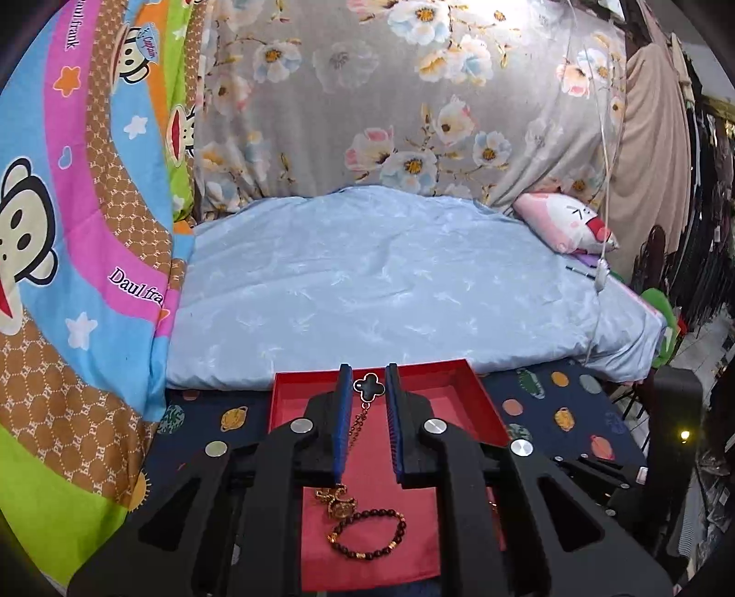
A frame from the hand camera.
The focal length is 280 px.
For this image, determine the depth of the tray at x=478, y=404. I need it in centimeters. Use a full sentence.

Relative to the camera, the tray at x=478, y=404 sits at a depth of 30.3 centimeters.

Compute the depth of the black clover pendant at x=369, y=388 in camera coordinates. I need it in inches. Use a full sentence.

The black clover pendant at x=369, y=388 is at a depth of 4.9 inches.

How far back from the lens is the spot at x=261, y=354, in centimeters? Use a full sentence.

The camera sees the spot at x=261, y=354 at a depth of 34.8 centimeters.

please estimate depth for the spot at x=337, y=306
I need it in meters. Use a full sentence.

The spot at x=337, y=306 is at a depth of 0.456 meters.

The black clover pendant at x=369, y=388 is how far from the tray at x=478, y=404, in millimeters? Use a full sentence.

The segment joining the tray at x=478, y=404 and the black clover pendant at x=369, y=388 has a length of 237 millimeters.

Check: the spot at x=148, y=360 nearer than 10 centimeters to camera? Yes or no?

no

